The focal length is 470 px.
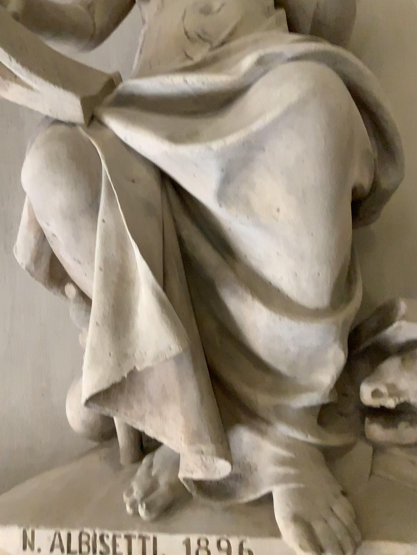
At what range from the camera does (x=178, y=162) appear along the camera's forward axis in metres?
1.07

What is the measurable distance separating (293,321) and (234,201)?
321mm

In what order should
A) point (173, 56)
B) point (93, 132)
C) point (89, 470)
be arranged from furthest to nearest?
point (173, 56), point (89, 470), point (93, 132)

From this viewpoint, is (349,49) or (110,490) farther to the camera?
(349,49)

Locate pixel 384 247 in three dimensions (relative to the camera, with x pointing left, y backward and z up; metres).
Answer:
(-0.79, -2.09, 0.13)

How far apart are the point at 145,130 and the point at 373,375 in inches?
35.4

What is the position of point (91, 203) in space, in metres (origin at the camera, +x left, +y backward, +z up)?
(0.30, -1.17, 0.18)

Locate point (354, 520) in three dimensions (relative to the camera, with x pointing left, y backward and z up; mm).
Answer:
(-355, -1141, -600)

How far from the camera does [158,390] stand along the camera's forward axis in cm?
114

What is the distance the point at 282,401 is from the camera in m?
1.23

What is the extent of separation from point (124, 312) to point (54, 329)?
4.26 feet

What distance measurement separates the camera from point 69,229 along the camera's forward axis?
3.85 feet

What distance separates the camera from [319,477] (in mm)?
1204

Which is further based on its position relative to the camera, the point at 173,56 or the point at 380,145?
the point at 173,56

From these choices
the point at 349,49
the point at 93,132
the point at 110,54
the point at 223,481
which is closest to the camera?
the point at 93,132

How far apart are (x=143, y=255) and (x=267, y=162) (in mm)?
351

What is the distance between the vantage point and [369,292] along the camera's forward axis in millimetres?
2098

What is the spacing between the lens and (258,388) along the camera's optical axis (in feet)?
4.09

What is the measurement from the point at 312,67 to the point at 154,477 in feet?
3.73

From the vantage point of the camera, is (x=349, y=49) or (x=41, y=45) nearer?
(x=41, y=45)

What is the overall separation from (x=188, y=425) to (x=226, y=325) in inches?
10.8

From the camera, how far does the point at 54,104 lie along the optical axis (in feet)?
4.01

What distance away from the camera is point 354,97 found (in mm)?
1222
